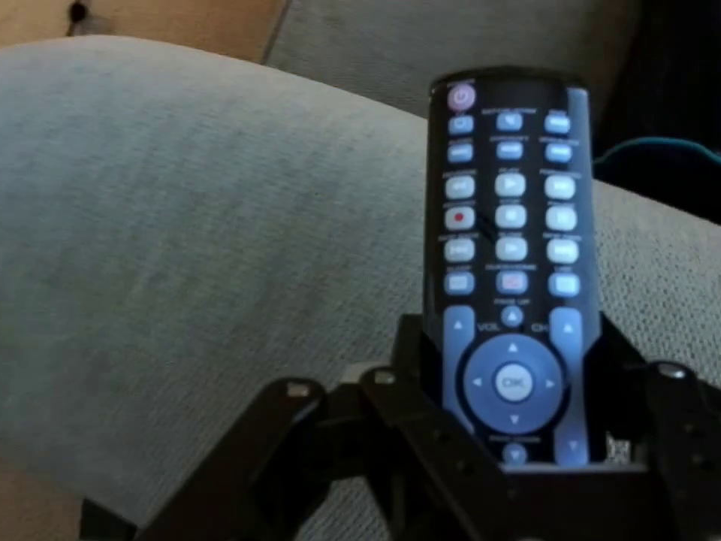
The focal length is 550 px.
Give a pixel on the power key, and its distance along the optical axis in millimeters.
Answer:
(461, 97), 156 millimeters

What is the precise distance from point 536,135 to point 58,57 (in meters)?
0.279

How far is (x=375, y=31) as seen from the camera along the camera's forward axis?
1.873ft

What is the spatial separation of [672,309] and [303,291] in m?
0.154

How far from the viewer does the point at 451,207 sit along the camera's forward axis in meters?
0.150

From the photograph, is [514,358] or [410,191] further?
[410,191]

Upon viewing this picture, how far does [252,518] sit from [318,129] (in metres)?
0.220

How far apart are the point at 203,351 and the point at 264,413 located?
13.4 cm

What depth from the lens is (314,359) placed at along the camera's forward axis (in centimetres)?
22.8

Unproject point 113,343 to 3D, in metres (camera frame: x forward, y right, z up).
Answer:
(0.248, -0.107, -0.032)

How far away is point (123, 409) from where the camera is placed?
246 mm

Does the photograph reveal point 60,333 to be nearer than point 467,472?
No

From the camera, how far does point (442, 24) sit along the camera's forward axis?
557mm

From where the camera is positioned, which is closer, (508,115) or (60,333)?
(508,115)

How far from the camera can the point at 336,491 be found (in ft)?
0.710

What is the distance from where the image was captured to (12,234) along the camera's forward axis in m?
0.264

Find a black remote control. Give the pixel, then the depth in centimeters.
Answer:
(512, 218), 14.6 centimeters

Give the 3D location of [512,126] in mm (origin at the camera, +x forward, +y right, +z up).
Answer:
(152, 43, 40)

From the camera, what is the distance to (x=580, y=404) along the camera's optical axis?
0.136 metres
